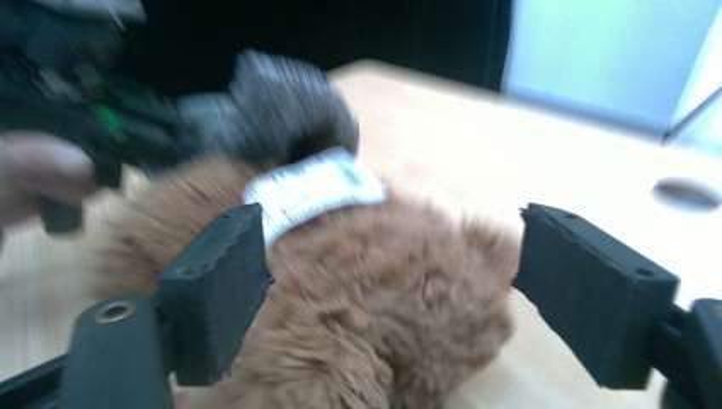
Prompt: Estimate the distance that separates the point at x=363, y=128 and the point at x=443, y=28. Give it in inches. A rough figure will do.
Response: 51 in

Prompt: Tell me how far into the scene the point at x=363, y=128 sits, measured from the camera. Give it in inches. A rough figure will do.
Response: 20 in

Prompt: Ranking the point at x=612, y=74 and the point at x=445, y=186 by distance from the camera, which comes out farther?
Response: the point at x=612, y=74

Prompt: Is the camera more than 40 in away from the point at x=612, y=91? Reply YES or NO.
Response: YES

